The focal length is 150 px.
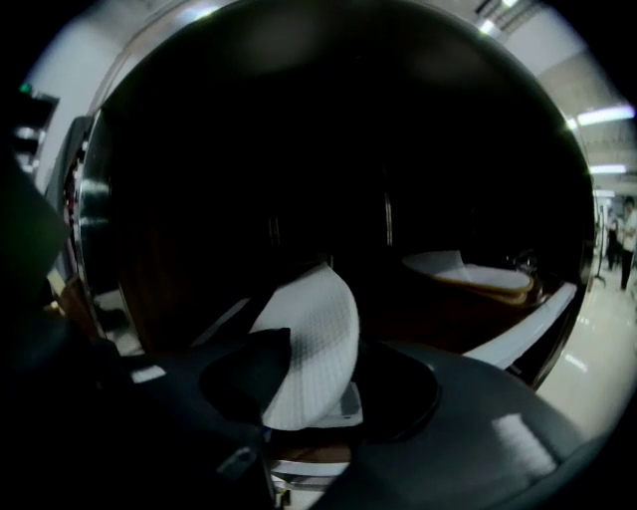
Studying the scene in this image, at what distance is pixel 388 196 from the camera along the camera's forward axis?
0.413 metres

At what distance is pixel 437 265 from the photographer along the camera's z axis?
9.34 inches

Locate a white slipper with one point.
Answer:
(314, 349)
